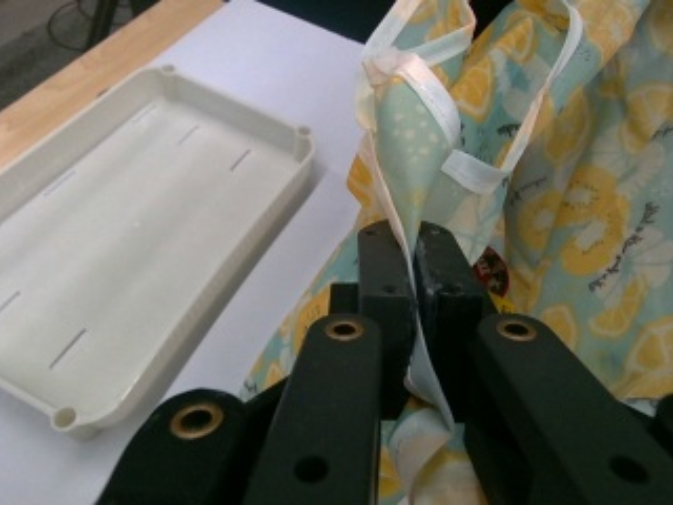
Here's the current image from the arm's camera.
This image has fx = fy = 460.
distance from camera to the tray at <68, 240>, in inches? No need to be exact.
16 inches

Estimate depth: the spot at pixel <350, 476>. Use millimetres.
49 millimetres

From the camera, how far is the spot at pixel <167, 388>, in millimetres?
343 millimetres

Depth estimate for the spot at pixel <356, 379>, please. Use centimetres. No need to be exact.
6 centimetres

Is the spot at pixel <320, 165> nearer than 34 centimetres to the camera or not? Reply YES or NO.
NO

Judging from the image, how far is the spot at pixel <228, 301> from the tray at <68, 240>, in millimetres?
147 millimetres

